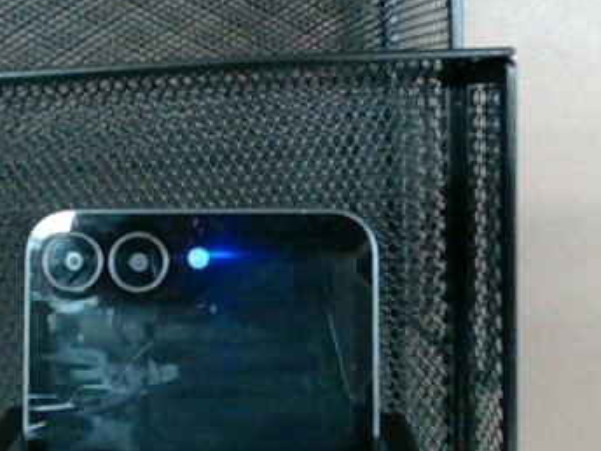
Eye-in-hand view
Find the depth of the small squarish black phone at x=201, y=366.
Answer: Approximately 140 millimetres
Say the depth of pixel x=352, y=359.
Answer: Approximately 142 millimetres
Between pixel x=175, y=236 and the small squarish black phone at x=201, y=366, how far is it?
Answer: Approximately 27 millimetres
Give me the depth of pixel x=18, y=280.
Answer: Approximately 287 millimetres
Please compute the straight-line distance between pixel x=352, y=359 and pixel x=56, y=198.
Answer: Approximately 187 millimetres
